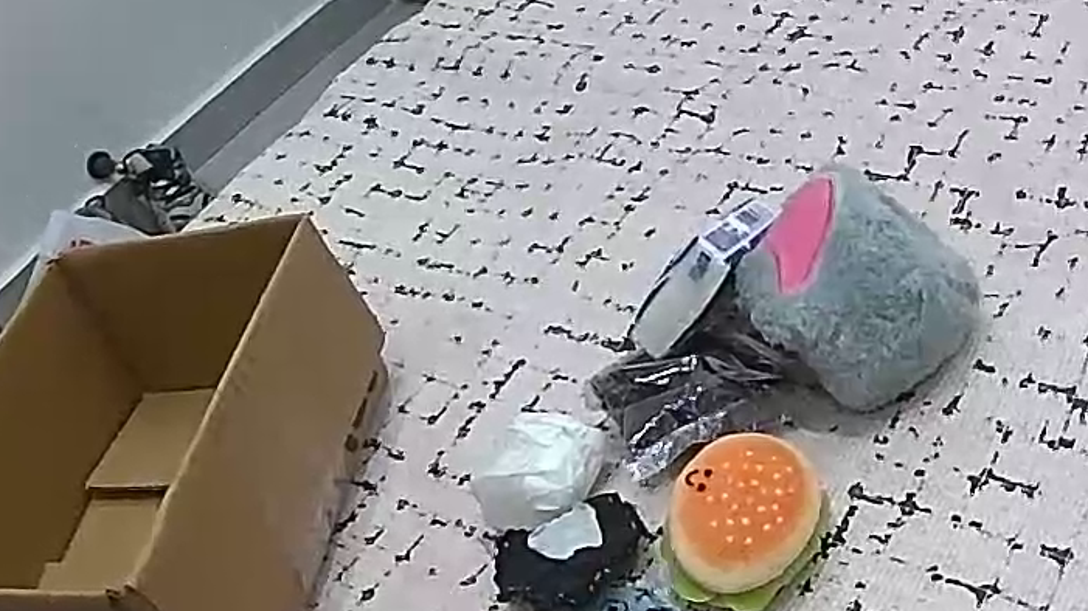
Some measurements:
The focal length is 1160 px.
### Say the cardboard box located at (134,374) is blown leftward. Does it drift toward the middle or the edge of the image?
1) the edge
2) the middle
1)

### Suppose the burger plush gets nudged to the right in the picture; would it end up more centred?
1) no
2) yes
1)

